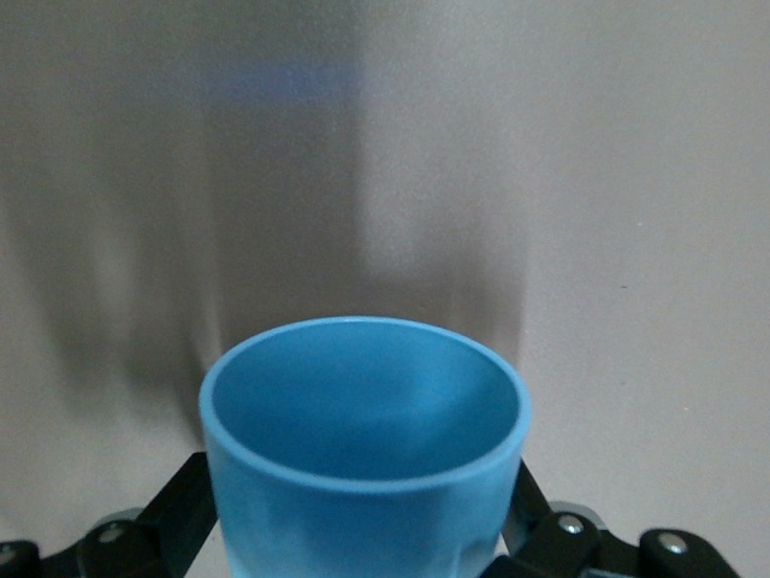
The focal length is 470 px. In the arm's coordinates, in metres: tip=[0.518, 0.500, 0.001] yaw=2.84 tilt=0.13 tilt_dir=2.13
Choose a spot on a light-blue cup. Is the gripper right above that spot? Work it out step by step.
Light-blue cup: at (361, 458)
Going straight down, the gripper lands at: (357, 460)
Gap right in the image: about 0.002 m
Gap up in the image: about 0.004 m
Image right, in the arm's axes = (cos(yaw), sin(yaw)) = (cos(2.84), sin(2.84)) = (-0.955, 0.297)
Image up, in the arm's axes = (-sin(yaw), cos(yaw)) = (-0.297, -0.955)
Move = gap right * image right + gap up * image up = 0.002 * (-0.955, 0.297) + 0.004 * (-0.297, -0.955) = (-0.003, -0.003) m
Goal = tip + move = (0.518, 0.500) + (-0.003, -0.003) = (0.515, 0.497) m
Distance to move = sqrt((-0.003)^2 + (-0.003)^2) = 0.004 m
Lined up (within 0.02 m)? 0.004 < 0.02, so yes
